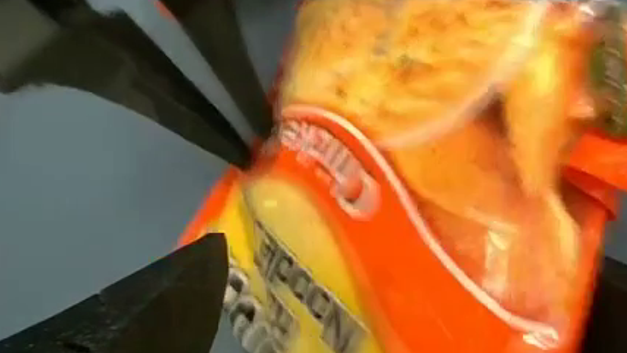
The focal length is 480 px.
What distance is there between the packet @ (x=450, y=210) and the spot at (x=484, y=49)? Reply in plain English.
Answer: The direct distance between the packet @ (x=450, y=210) and the spot at (x=484, y=49) works out to 3.0 cm.
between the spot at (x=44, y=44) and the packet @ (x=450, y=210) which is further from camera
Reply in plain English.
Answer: From the camera's viewpoint, the farther of the spot at (x=44, y=44) and the packet @ (x=450, y=210) is the spot at (x=44, y=44).
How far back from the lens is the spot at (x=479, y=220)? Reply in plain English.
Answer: The spot at (x=479, y=220) appears at a camera distance of 8.1 cm.
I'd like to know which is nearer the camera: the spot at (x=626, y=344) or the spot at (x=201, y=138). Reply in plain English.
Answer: Of the spot at (x=626, y=344) and the spot at (x=201, y=138), the camera is closer to the spot at (x=626, y=344).
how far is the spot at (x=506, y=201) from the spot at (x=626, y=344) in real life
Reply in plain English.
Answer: Going straight from the spot at (x=626, y=344) to the spot at (x=506, y=201) covers 3.0 cm.
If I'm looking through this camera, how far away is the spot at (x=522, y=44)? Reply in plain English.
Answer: The spot at (x=522, y=44) sits 8.1 cm from the camera.
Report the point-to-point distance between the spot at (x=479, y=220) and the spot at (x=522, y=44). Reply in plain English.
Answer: The segment joining the spot at (x=479, y=220) and the spot at (x=522, y=44) has a length of 3.2 cm.
